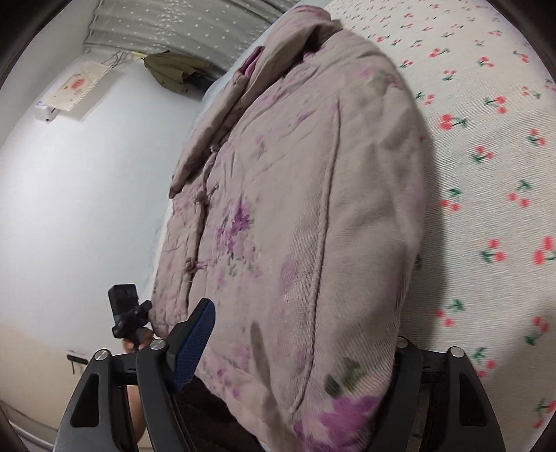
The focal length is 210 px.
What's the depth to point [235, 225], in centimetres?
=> 16.3
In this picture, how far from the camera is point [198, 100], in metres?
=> 1.890
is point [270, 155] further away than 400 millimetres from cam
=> no
